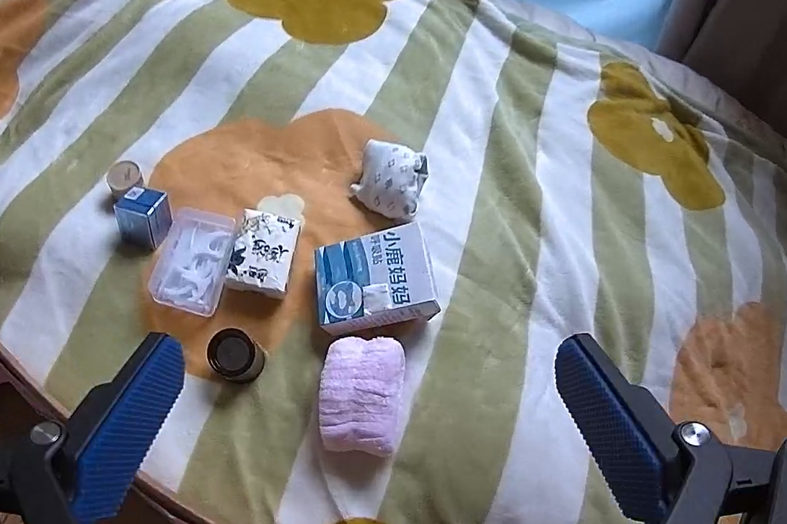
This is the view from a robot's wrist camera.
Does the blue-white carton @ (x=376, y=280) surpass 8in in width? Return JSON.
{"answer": false}

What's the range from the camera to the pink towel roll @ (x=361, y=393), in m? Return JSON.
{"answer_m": 0.25}

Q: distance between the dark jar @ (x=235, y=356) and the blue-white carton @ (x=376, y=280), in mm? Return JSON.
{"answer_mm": 111}

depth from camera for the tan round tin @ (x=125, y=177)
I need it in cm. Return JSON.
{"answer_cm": 33}

